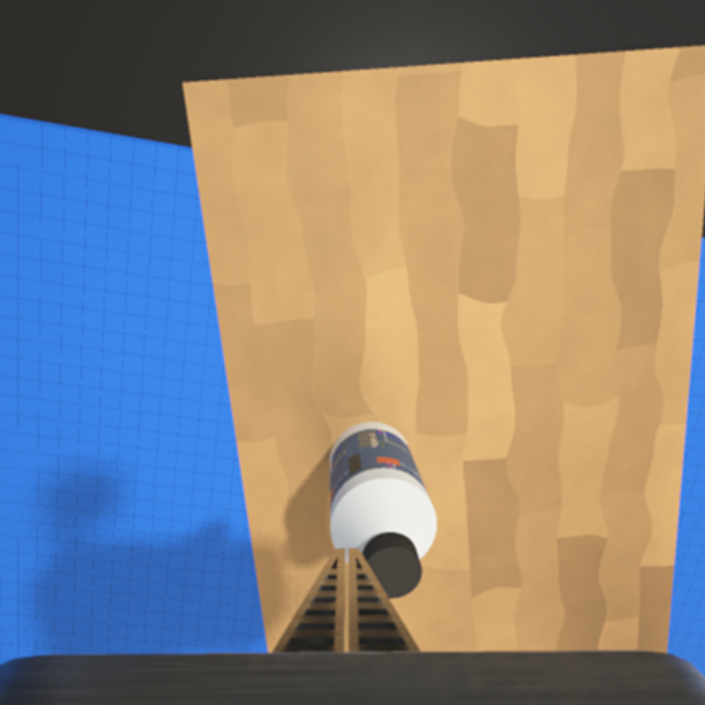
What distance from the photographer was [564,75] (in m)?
0.315

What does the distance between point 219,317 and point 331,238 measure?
97 mm

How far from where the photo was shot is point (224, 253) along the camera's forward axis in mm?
328

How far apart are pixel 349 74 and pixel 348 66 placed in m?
0.737

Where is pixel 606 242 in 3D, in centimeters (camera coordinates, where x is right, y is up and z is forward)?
(18.3, 7.9, 34.0)

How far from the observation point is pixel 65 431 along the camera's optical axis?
1.148 feet

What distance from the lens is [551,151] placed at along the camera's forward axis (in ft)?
1.065

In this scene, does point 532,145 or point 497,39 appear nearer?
point 532,145

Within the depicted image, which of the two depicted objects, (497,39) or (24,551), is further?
(497,39)

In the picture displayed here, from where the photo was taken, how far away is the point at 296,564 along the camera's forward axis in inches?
15.04

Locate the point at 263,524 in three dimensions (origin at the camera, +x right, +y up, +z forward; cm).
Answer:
(-7.0, -13.7, 37.3)

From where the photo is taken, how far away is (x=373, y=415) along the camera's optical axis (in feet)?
1.176

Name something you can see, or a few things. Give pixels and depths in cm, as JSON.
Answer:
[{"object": "bottle", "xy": [380, 505], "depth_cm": 25.8}]

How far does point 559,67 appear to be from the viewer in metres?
0.314

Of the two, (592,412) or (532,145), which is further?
(592,412)

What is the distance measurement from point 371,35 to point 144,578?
0.992m

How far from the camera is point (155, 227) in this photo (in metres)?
0.323

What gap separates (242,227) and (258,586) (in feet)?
0.931
